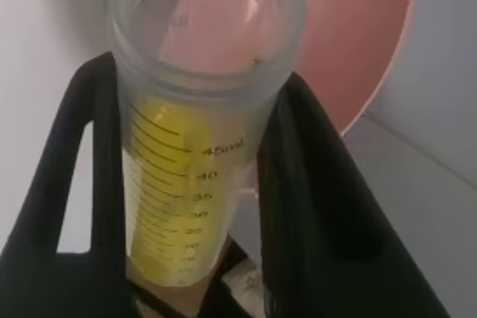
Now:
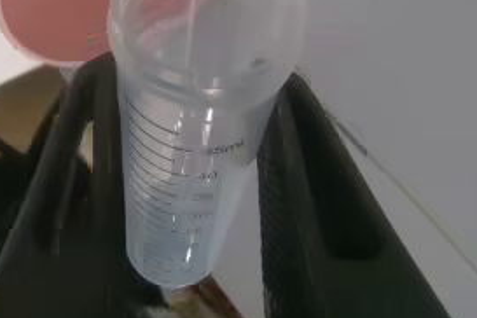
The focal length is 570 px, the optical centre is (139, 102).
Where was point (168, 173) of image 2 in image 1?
moved
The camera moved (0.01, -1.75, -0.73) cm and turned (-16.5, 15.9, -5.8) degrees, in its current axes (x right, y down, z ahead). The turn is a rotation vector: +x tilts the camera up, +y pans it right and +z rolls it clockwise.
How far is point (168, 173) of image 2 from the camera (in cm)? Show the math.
In image 1: it moved, so can't triangulate
Depth by eye ~ 12.0 cm
